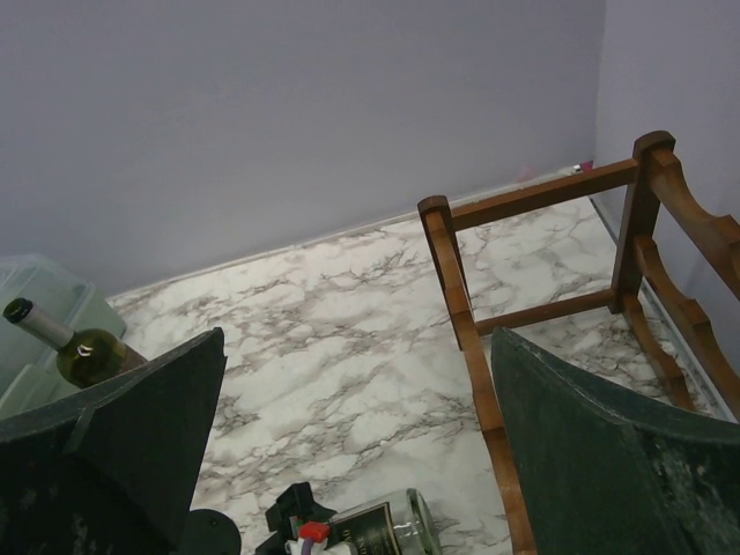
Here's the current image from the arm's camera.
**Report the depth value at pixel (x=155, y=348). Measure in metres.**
0.805 m.

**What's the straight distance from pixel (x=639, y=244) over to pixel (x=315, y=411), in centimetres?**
45.5 cm.

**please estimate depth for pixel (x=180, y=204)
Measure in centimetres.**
78.8 cm.

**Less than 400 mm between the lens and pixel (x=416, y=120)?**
No.

